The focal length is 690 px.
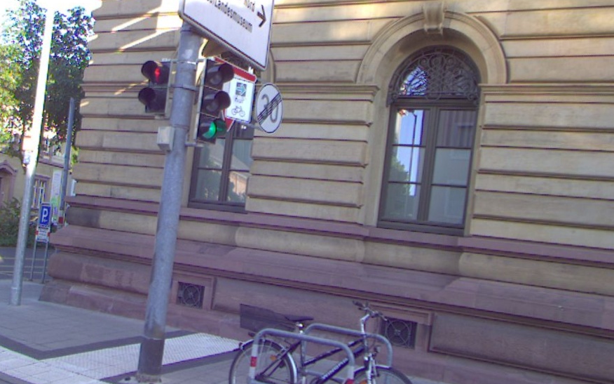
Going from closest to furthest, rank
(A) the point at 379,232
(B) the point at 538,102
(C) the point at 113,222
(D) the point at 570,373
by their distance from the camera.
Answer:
(D) the point at 570,373, (B) the point at 538,102, (A) the point at 379,232, (C) the point at 113,222

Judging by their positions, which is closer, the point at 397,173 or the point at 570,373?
the point at 570,373

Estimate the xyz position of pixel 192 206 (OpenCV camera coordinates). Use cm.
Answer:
(-186, 22, 1103)

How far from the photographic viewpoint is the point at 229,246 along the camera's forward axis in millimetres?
10561

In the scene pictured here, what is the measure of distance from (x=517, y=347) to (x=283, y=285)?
3.04 metres

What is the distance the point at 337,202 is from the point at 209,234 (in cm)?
223

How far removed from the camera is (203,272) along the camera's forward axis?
10.2 meters

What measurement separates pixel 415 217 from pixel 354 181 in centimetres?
104

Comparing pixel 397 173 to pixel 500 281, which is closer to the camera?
pixel 500 281

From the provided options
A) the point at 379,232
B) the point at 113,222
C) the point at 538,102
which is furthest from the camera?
the point at 113,222

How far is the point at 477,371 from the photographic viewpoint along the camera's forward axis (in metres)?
8.60

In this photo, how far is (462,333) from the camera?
8726 mm

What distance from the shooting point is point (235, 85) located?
7.20m

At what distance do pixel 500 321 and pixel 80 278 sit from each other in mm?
6367

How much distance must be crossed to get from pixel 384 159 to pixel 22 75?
66.3ft

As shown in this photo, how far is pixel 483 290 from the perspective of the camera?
8748 millimetres

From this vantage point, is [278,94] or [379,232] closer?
[278,94]

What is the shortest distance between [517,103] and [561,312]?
245 cm

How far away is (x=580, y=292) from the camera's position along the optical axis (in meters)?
8.49

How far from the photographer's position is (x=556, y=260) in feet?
28.2

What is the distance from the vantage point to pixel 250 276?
9818 millimetres

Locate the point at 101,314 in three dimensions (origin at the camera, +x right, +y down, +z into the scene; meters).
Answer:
(-3.26, 1.86, 10.56)

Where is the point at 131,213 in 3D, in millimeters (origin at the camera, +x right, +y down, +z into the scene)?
(-2826, 324, 10832)
